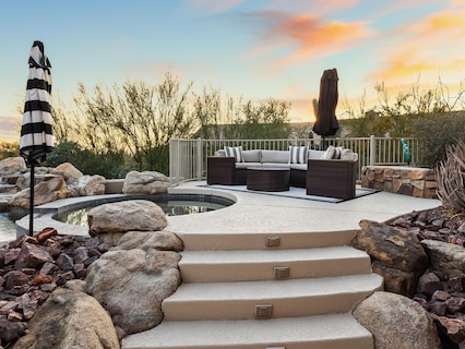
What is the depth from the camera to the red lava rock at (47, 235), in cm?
352.5
